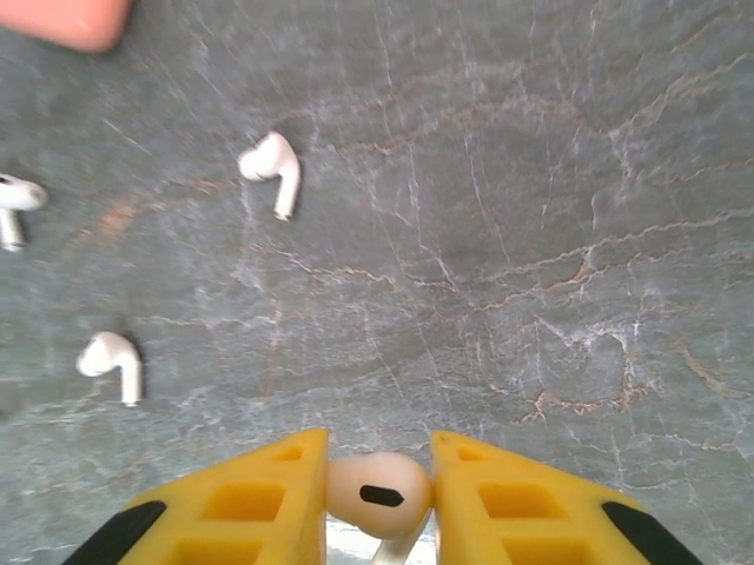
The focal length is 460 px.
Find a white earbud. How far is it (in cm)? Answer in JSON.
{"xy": [271, 159], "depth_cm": 17.6}
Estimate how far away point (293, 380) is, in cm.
18.7
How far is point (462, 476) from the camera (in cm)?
7.1
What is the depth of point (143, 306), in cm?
19.7
